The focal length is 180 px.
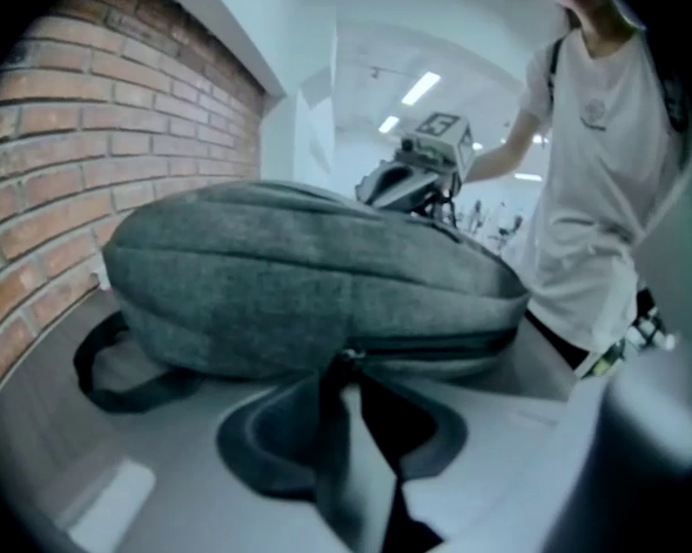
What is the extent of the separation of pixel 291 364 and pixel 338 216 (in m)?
0.096

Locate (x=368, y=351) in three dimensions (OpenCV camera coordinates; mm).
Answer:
(14, 47, 104)

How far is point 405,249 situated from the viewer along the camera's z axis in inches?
4.03

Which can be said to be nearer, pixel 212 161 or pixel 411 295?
pixel 411 295

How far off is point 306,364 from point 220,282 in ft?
0.226

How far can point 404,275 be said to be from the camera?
0.096 metres

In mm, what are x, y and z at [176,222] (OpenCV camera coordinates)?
(-93, -31, 72)

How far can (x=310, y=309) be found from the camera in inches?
3.27

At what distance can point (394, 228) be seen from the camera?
0.346ft

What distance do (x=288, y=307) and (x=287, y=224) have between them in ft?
0.143

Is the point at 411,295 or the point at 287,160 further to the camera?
the point at 287,160

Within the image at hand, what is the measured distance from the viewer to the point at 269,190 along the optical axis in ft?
0.332

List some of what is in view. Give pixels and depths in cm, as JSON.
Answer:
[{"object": "side zipper", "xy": [454, 349], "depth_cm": 10.3}]

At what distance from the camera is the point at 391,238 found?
102 millimetres

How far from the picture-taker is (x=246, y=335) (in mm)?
79

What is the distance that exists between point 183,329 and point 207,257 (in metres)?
0.044

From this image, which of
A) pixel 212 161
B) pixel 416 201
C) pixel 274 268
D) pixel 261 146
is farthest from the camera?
pixel 261 146

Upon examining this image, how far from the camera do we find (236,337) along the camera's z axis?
78 mm
